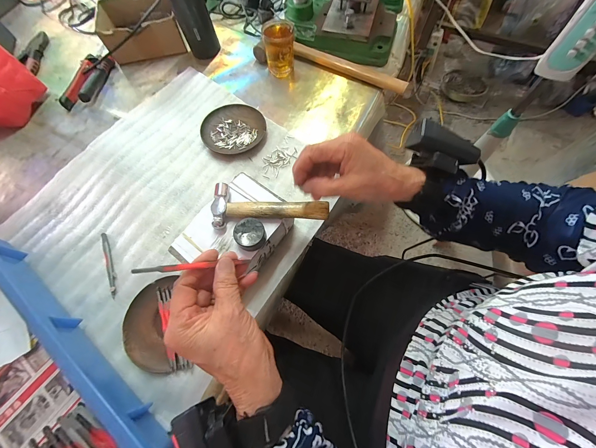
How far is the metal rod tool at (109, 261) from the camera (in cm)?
36.9
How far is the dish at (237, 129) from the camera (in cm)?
46.2
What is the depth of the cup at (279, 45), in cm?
49.9
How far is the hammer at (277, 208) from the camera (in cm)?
32.3
